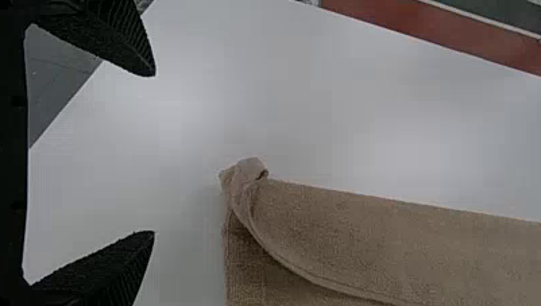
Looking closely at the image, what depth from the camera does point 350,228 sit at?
0.979 ft

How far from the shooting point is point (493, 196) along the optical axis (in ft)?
1.217

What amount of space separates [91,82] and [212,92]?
13.6cm

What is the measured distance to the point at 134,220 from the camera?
0.256 m

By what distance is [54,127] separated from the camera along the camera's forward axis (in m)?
0.290

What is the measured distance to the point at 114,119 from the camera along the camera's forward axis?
0.311 m

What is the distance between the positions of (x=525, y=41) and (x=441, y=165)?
356.6 cm

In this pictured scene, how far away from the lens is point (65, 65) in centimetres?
138.6

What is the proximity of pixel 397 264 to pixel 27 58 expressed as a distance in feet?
5.730

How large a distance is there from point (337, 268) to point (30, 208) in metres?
0.273

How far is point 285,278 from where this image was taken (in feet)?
0.837

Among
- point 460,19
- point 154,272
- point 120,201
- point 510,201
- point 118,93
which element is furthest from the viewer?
point 460,19

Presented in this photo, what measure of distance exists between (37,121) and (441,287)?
147.0 centimetres

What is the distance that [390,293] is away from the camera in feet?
0.882

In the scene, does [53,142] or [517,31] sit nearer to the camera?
[53,142]

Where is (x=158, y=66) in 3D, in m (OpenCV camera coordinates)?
(-0.142, -0.110, 0.371)

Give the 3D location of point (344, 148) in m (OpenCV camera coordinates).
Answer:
(0.091, -0.005, 0.359)

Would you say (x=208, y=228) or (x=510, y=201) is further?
(x=510, y=201)

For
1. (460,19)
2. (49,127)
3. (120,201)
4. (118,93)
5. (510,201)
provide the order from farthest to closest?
(460,19)
(510,201)
(118,93)
(49,127)
(120,201)

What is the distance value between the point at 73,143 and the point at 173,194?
11.2cm

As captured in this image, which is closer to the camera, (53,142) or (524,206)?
(53,142)

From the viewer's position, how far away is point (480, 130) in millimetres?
447

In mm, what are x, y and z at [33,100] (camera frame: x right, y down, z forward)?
(-1014, -225, 1244)
